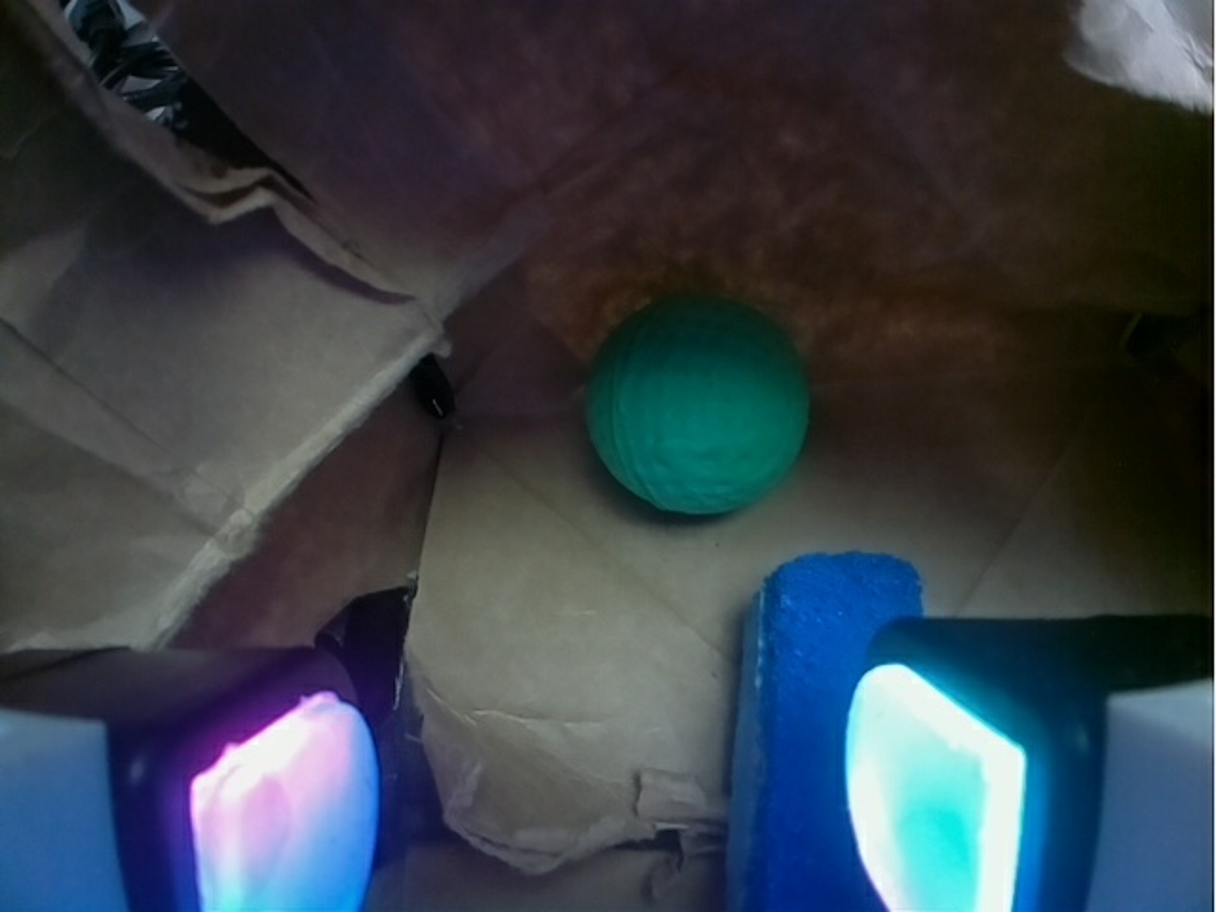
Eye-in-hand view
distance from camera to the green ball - 0.102 m.
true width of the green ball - 0.039 m.
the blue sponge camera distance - 0.084 m.
